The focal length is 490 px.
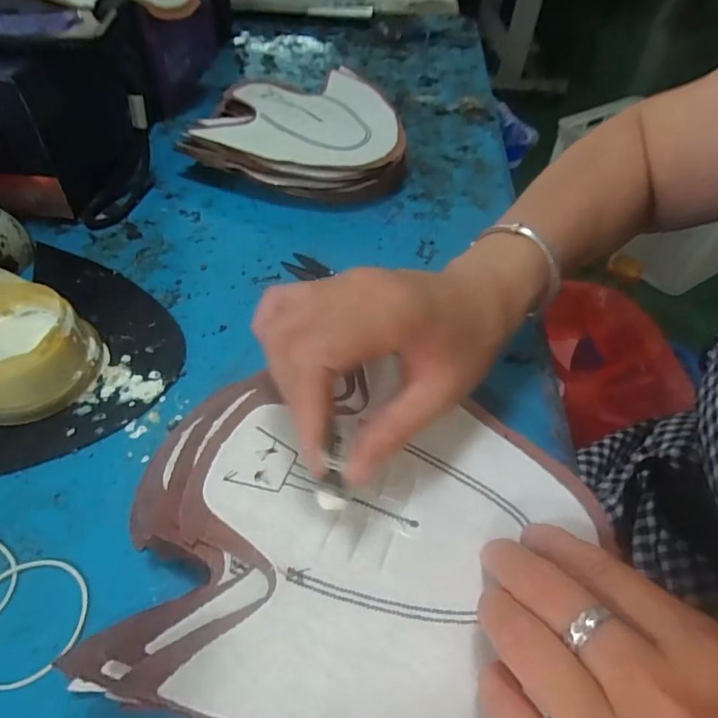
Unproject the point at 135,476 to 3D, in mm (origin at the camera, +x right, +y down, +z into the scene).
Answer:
(-122, 64, 265)

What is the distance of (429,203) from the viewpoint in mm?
458

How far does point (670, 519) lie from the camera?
0.283 meters

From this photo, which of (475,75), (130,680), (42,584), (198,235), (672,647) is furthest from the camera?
(475,75)

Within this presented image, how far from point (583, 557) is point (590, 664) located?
0.041 metres

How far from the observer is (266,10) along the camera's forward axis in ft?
2.600

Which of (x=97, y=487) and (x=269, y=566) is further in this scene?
(x=97, y=487)

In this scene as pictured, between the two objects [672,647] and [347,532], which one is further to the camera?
[347,532]

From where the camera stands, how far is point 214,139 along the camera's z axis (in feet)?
1.432

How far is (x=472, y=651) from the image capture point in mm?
192

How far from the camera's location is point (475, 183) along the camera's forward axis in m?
0.486

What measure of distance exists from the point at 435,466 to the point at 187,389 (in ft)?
0.526

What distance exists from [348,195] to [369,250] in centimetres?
6.9

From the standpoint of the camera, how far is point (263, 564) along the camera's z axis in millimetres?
206

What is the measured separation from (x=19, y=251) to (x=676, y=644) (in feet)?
1.451

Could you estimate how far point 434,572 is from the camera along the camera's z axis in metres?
0.210

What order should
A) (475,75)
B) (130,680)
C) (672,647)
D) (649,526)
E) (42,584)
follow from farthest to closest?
(475,75) → (649,526) → (42,584) → (130,680) → (672,647)

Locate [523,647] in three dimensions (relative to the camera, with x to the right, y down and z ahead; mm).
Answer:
(50, 89, 153)

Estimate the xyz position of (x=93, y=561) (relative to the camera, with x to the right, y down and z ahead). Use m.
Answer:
(-0.130, 0.099, 0.236)

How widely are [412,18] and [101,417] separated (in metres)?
0.871

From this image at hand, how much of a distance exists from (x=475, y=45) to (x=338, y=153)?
1.552 feet

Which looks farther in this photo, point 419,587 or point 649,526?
point 649,526

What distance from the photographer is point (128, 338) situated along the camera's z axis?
0.327m
